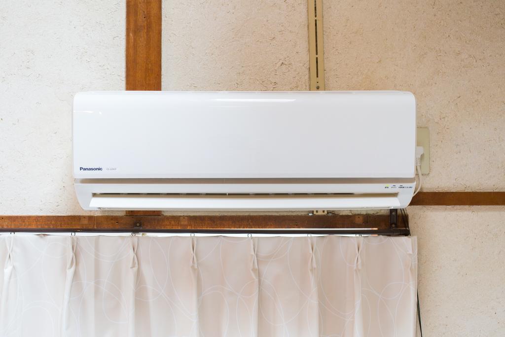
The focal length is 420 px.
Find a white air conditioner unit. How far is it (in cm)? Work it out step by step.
Pixel: (245, 149)
Edges: (73, 149), (414, 149)
Apparent size = 414 - 73 = 341 px
True size ≈ 74.5 cm
Distance from the camera = focal length * true size / apparent size = 420 * 74.5 / 341 = 91.8 cm
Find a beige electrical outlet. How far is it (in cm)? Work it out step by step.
Pixel: (426, 147)
Edges: (422, 127), (425, 173)
Apparent size = sqrt((425 - 422)^2 + (173 - 127)^2) = 46 px
True size ≈ 12.6 cm
Distance from the camera = focal length * true size / apparent size = 420 * 12.6 / 46 = 115.0 cm
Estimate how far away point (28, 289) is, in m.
1.111
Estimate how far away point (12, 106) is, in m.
1.174
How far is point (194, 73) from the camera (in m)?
1.174
